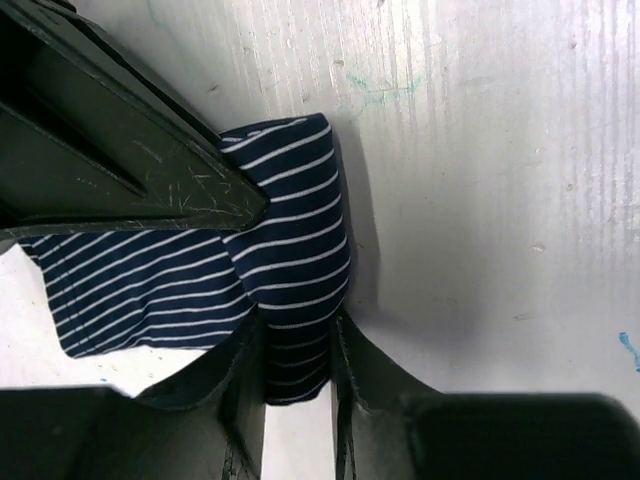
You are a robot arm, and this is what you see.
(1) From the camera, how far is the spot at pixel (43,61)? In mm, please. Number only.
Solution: 99
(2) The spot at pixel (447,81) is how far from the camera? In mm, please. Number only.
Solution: 110
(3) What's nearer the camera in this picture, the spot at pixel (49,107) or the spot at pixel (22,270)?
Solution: spot at pixel (49,107)
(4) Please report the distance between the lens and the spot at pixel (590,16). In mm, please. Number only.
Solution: 93
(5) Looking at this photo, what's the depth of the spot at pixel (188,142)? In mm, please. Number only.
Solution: 110
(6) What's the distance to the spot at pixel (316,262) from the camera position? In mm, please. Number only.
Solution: 124
